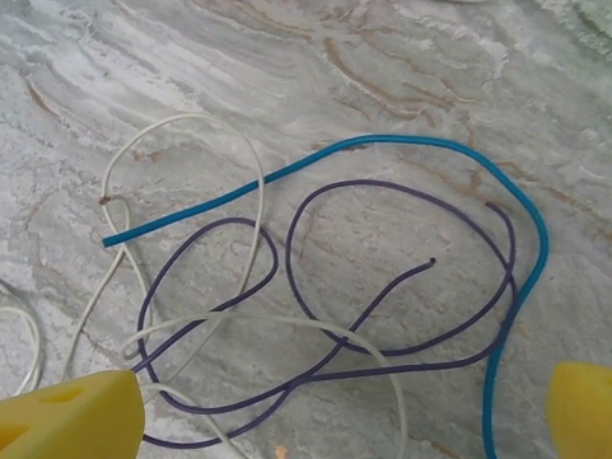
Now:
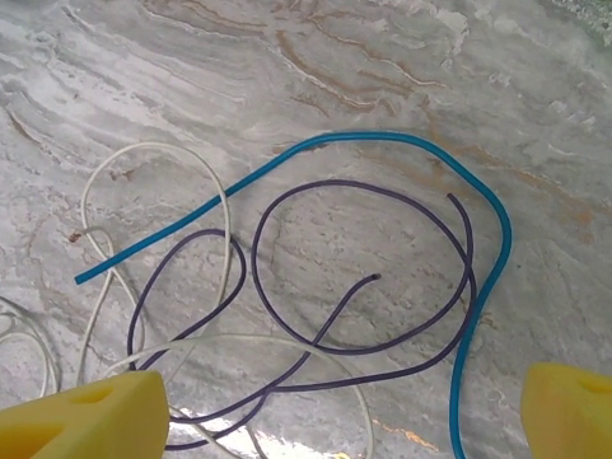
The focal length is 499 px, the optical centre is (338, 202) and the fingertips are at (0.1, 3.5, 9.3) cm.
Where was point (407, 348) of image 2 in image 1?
[438, 353]
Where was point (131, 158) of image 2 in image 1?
[159, 139]
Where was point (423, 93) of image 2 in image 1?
[463, 109]
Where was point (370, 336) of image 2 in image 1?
[400, 338]
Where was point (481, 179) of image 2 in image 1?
[522, 191]
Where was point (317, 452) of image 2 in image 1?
out of view
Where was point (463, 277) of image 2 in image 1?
[503, 283]
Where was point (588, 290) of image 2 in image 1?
out of view
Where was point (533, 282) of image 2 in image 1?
[565, 294]
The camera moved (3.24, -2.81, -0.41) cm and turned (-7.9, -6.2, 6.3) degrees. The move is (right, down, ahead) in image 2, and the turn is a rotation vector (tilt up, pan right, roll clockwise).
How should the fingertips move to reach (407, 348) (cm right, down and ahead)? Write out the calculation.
Same point in image 1: (438, 353)
Lens distortion: small
With the camera's turn undone = (438, 353) rotated by (7.9, 6.2, -6.3) degrees = (504, 269)
Parallax in x = 504 - 407 = 97 px
Pixels from centre = 504 - 338 = 166 px
Depth = (focal length * move right - pixels from centre * move ahead) / parallax = (499 * 3.24 - 166 * (-0.41)) / 97 = (1616.76 - (-68.06)) / 97 = 1684.82 / 97 = 17.4 cm
Right of the camera = (x - centre x) * depth / focal length = (407 - 338) * 17.4 / 499 = 2.4 cm
Down from the camera = (y - centre y) * depth / focal length = (348 - 202) * 17.4 / 499 = 5.1 cm
From the fingertips = (right, down, depth) - fingertips = (2.4, 5.1, 17.4) - (0.1, 3.5, 9.3) = (2.3, 1.6, 8.1) cm
Would closing now pinch that exact spot? no
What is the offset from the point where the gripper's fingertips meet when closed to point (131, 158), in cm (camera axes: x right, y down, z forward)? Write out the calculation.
Same point in image 1: (159, 139)
Lens distortion: small
With the camera's turn undone = (159, 139) rotated by (7.9, 6.2, -6.3) degrees = (205, 88)
Parallax in x = 205 - 131 = 74 px
Pixels from centre = 205 - 338 = -133 px
Depth = (focal length * move right - pixels from centre * move ahead) / parallax = (499 * 3.24 - (-133) * (-0.41)) / 74 = (1616.76 - 54.53) / 74 = 1562.23 / 74 = 21.1 cm
Right of the camera = (x - centre x) * depth / focal length = (131 - 338) * 21.1 / 499 = -8.8 cm
Down from the camera = (y - centre y) * depth / focal length = (158 - 202) * 21.1 / 499 = -1.9 cm
From the fingertips = (right, down, depth) - fingertips = (-8.8, -1.9, 21.1) - (0.1, 3.5, 9.3) = (-8.9, -5.4, 11.8) cm
Would closing now pinch that exact spot? no
